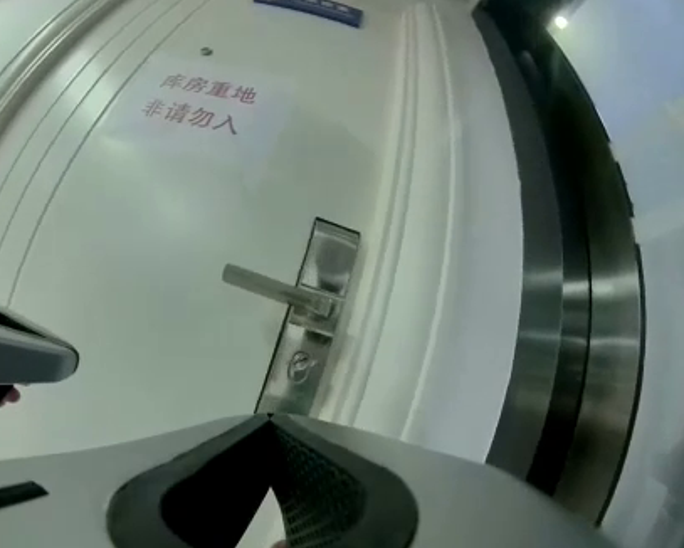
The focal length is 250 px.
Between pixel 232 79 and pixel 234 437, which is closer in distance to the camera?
pixel 234 437

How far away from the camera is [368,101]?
17.85 inches

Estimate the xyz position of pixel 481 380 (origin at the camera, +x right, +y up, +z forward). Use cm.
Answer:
(21.1, -15.1, 35.4)

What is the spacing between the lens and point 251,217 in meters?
0.332

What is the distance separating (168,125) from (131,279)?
10.39 inches

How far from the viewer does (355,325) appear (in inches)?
12.98

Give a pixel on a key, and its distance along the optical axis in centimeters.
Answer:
[299,360], 30.8 centimeters

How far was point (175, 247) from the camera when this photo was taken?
0.289m

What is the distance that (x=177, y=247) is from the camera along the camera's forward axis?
11.39 inches

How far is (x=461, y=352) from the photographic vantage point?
0.343m

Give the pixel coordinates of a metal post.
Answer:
(568,350)

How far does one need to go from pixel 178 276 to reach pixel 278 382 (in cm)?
19.1

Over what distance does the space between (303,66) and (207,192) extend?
341 millimetres

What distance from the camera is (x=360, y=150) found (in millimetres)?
417

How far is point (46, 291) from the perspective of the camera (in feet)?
0.670

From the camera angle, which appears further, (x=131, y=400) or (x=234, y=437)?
(x=131, y=400)

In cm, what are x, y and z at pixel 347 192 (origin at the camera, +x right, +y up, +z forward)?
(1.1, 12.5, 38.9)

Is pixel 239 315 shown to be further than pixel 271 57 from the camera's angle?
No

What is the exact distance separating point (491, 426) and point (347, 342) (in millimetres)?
277
